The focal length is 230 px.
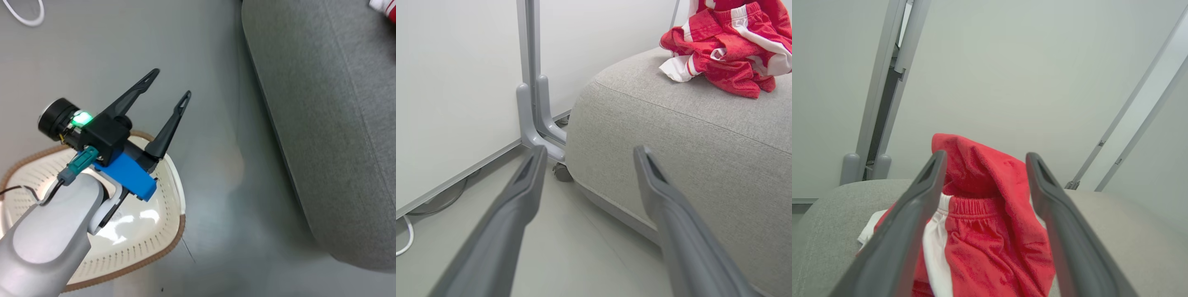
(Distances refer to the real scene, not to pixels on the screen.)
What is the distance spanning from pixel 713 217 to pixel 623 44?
83.8cm

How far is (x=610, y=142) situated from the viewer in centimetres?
39.5

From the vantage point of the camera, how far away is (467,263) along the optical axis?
60 millimetres

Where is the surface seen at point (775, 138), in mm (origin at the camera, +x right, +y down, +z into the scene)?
(227, -12, 279)

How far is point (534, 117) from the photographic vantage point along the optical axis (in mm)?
711

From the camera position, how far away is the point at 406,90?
0.38m

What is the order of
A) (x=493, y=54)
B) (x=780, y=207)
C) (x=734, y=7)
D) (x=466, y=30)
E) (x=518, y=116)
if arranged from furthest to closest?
(x=518, y=116) > (x=493, y=54) > (x=466, y=30) > (x=734, y=7) > (x=780, y=207)

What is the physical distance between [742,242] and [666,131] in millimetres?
189

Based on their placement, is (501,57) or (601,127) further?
(501,57)

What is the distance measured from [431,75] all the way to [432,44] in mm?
55

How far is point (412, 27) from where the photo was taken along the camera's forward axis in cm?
35.0

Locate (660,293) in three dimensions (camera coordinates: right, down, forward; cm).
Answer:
(12.8, 28.1, 45.3)

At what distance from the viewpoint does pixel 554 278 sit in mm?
460

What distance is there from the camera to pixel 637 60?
1.515 ft

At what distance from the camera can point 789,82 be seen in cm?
37.1

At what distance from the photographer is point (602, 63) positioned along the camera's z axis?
2.938 feet

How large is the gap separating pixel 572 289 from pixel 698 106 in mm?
399

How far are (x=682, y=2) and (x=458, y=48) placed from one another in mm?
1347

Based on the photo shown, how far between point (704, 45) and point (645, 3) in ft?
2.71

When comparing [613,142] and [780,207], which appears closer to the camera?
[780,207]

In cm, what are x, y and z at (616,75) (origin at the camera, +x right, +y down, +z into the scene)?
(4.1, -13.4, 41.2)

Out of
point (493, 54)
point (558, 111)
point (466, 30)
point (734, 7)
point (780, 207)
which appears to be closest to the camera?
point (780, 207)

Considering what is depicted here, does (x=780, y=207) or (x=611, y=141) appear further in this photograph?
(x=611, y=141)
